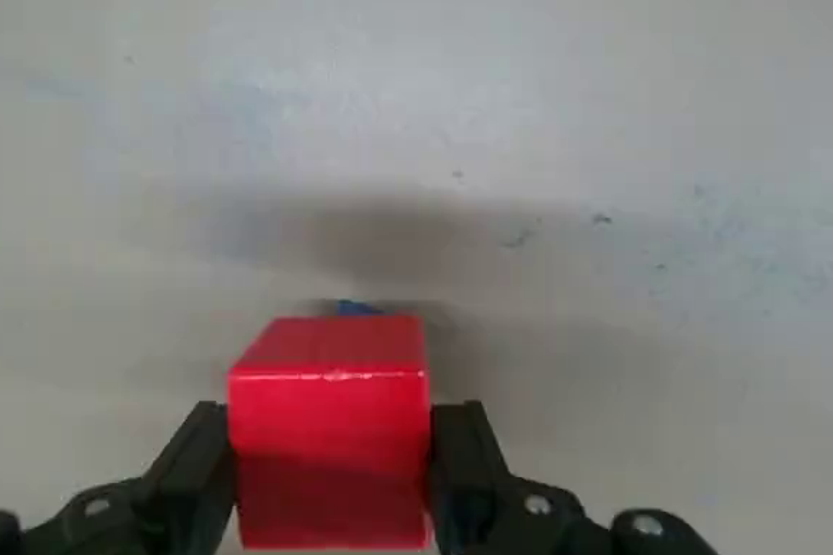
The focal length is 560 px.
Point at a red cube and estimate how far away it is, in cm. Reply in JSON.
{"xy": [329, 392], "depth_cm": 12.7}
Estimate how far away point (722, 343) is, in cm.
23.3
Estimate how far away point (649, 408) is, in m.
0.239
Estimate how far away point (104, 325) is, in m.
0.242
